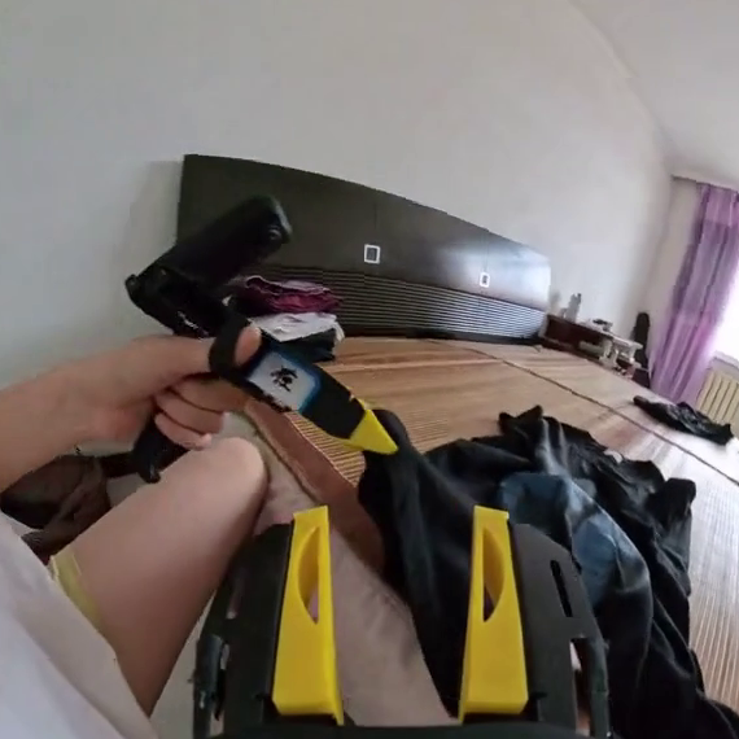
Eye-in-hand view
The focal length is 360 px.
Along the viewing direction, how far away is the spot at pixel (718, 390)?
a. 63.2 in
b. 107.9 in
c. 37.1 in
b
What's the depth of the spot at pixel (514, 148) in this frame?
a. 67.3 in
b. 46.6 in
a
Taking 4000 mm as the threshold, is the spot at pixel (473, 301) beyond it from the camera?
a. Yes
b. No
b
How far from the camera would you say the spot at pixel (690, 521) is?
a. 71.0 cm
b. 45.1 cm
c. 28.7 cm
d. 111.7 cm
b
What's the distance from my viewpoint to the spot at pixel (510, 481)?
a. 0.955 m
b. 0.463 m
b
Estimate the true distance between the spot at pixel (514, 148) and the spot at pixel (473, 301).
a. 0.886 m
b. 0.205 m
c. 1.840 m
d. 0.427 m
a
